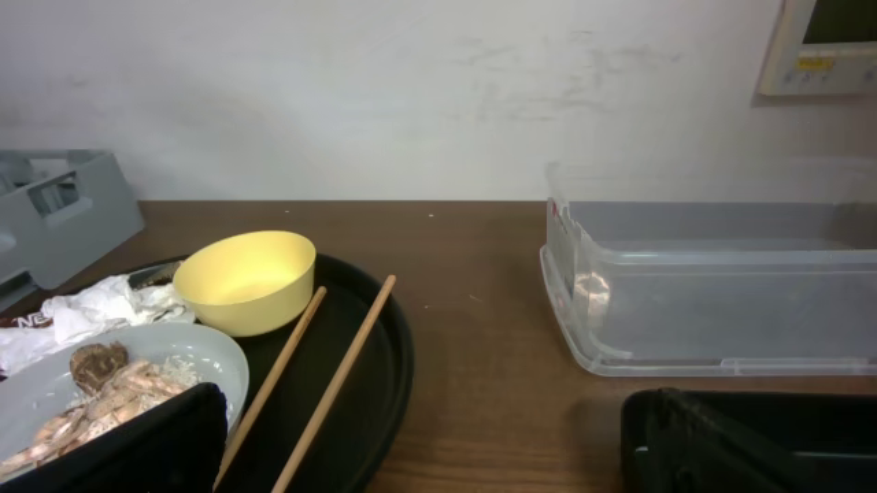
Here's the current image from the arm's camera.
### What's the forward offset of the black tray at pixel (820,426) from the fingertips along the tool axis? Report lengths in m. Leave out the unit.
0.119

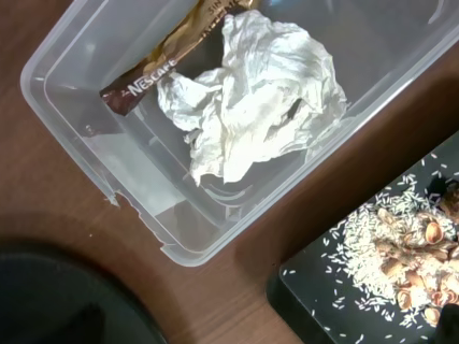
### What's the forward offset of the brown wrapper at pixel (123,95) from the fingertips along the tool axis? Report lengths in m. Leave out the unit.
0.234

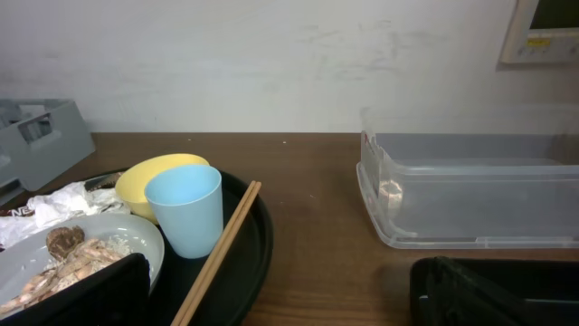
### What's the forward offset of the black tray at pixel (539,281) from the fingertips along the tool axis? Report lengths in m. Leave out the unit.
0.119

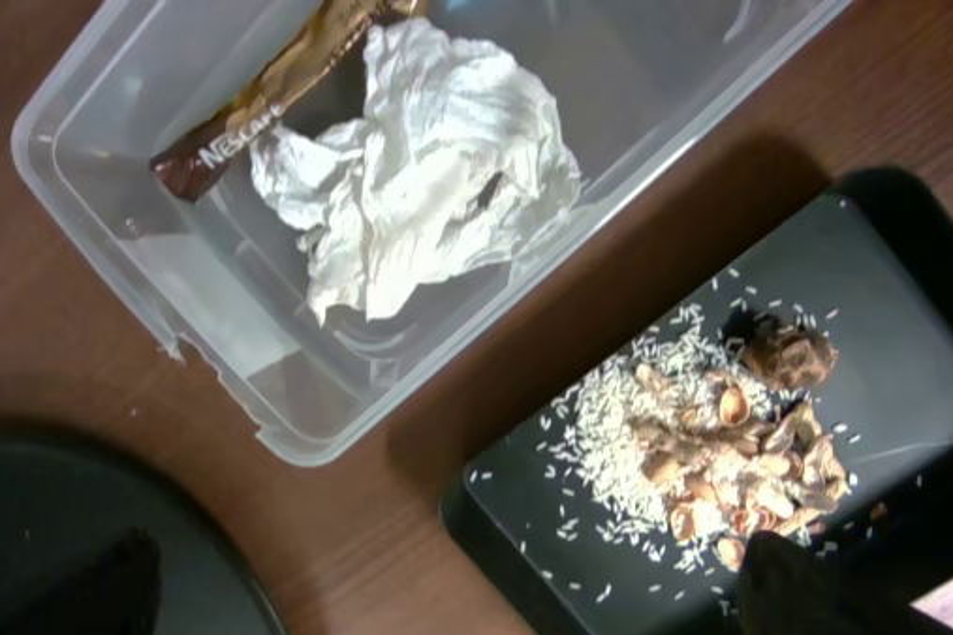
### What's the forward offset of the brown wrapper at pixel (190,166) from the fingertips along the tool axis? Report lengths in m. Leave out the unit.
0.234

